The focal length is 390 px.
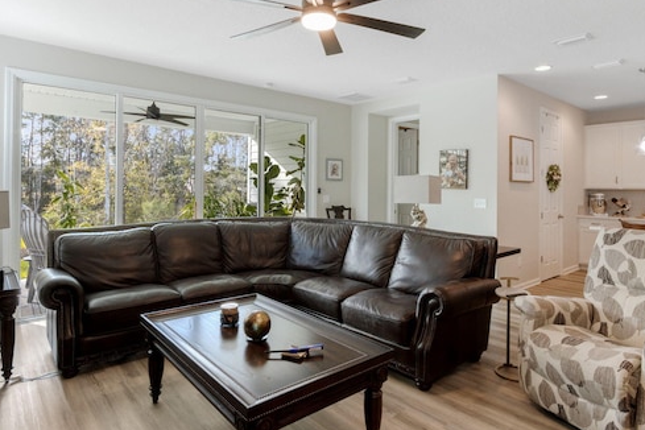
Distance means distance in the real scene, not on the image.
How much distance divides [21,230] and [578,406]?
194 inches

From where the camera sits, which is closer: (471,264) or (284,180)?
(471,264)

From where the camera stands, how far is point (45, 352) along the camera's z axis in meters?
3.27

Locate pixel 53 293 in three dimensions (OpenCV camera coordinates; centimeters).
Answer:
(-184, 53, 278)

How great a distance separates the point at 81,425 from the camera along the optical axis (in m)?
2.27

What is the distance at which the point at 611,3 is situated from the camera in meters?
2.79

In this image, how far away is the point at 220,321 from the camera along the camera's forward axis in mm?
2436

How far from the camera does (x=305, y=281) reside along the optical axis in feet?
12.0

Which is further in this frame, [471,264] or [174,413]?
[471,264]

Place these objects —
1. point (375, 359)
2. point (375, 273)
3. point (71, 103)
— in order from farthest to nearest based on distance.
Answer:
point (71, 103) → point (375, 273) → point (375, 359)

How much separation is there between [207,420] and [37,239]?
2980mm

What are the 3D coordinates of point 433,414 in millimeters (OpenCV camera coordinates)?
(663, 1185, 2347)

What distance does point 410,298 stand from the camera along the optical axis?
302 cm

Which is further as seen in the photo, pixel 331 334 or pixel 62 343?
pixel 62 343

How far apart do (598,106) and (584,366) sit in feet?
19.7

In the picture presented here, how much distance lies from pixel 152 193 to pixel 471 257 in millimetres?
3749

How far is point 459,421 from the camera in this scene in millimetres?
2273

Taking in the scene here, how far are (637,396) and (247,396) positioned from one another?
1.85 meters

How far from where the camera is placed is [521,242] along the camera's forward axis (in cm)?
520

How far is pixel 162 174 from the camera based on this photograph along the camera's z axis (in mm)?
4919

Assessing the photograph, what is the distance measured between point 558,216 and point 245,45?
5.23 metres

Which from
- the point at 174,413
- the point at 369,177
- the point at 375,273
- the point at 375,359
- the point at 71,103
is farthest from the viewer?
the point at 369,177

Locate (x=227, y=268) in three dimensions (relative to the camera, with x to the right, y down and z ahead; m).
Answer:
(-0.98, 0.55, 4.14)
